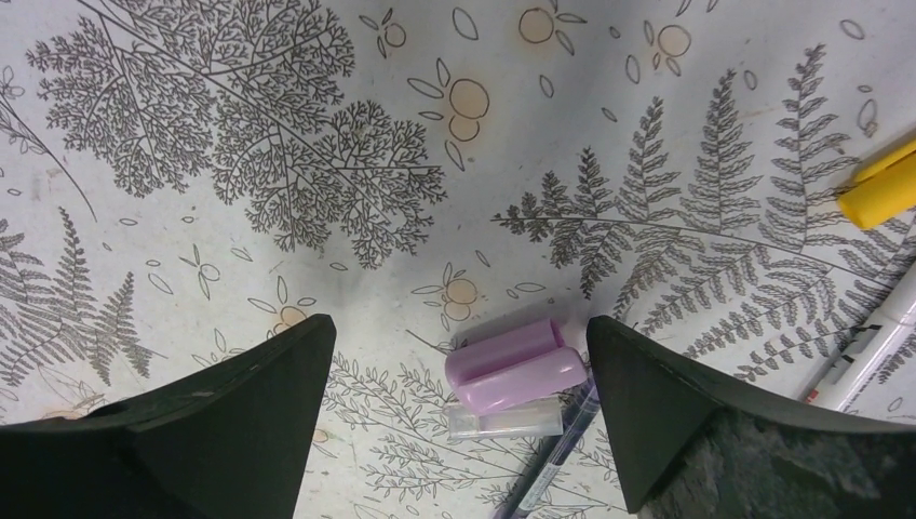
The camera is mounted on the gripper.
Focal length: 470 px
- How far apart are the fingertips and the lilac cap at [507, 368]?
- 0.021 m
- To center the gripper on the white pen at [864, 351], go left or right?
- right
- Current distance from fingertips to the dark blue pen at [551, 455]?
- 0.066 m
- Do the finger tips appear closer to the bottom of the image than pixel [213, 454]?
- no
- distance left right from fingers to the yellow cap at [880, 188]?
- right by 0.108 m
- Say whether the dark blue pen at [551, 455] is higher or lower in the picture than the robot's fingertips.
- lower
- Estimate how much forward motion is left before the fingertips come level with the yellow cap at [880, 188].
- 0.010 m
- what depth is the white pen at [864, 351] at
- 0.140 m
